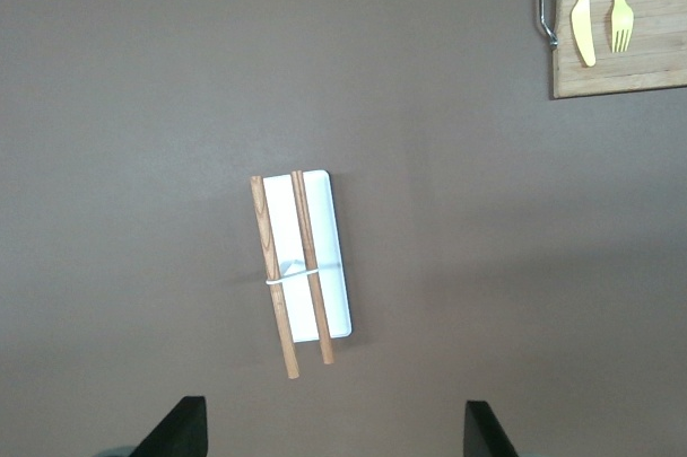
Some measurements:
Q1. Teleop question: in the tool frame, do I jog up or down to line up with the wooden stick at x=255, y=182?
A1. up

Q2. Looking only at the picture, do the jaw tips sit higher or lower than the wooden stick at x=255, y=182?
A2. lower

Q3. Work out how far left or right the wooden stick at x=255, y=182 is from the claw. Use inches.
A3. left: 4.3 inches

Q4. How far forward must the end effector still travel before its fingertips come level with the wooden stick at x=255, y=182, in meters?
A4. 0.329 meters

